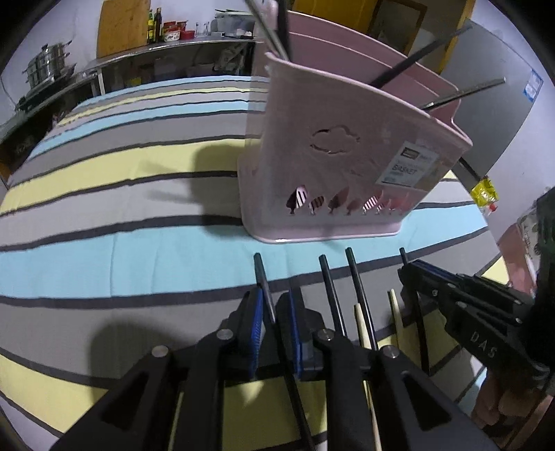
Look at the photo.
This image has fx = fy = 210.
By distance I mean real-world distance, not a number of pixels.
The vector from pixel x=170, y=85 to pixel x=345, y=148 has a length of 403 millimetres.
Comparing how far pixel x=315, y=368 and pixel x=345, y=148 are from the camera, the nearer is pixel x=315, y=368.
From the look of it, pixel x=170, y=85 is 296 millimetres from the camera.
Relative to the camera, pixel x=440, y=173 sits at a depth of 112 millimetres.
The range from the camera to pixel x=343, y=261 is 145 millimetres.
